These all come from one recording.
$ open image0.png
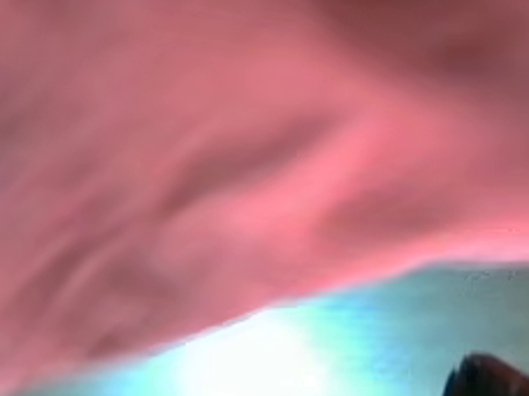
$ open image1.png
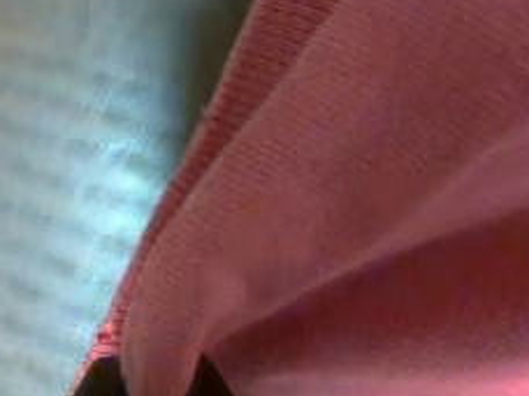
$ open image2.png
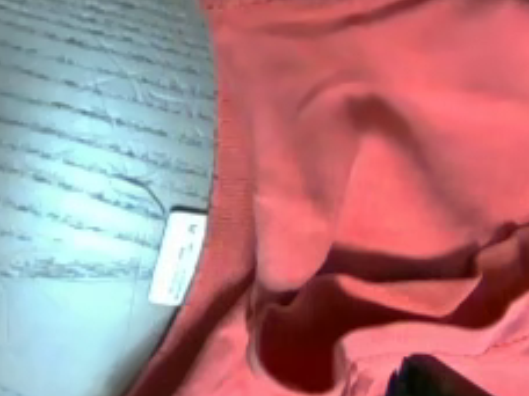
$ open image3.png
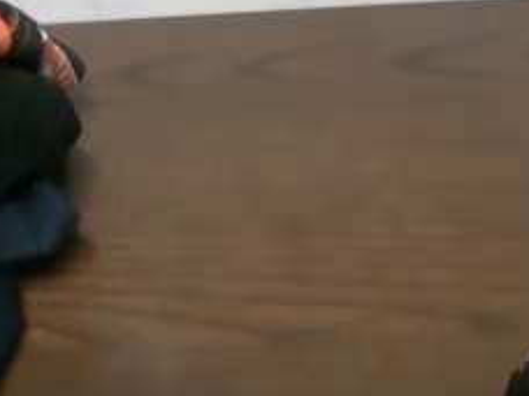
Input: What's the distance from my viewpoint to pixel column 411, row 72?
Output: The estimated depth of pixel column 411, row 72 from the camera is 0.522 m.
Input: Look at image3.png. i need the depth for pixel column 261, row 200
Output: From the lens, pixel column 261, row 200 is about 0.403 m away.
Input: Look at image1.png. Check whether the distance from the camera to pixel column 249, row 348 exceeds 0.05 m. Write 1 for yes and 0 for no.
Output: 1
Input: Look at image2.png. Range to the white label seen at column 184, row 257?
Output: The white label seen at column 184, row 257 is at a depth of 0.208 m.
